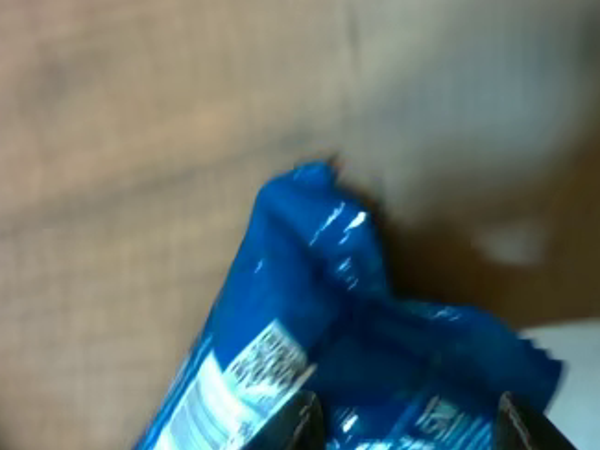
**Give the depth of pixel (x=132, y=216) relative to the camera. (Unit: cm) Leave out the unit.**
14.0

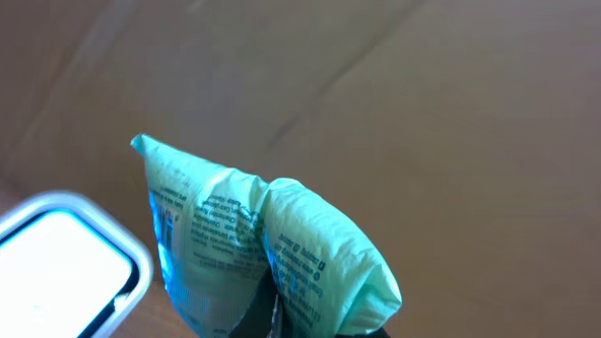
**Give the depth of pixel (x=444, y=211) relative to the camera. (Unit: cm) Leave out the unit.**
26.1

